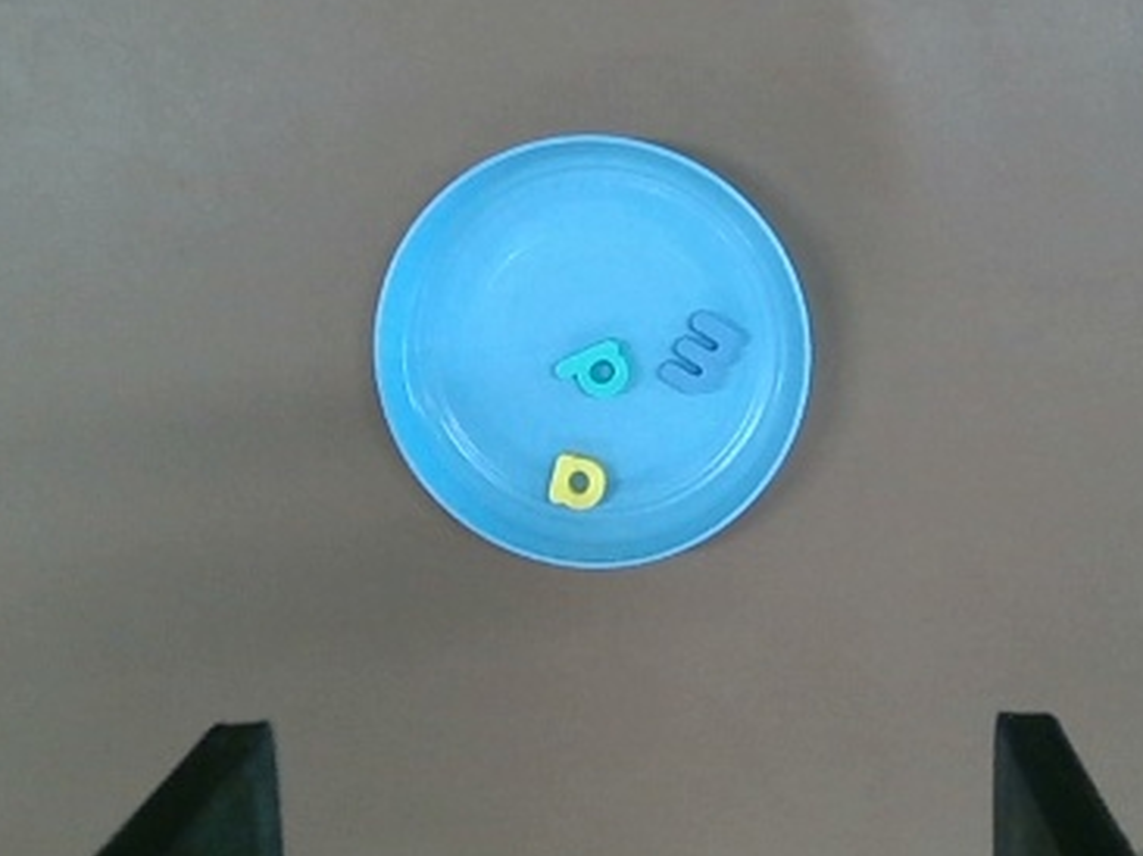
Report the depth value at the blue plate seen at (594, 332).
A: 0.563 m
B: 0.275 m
A
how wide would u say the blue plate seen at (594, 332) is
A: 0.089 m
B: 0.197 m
B
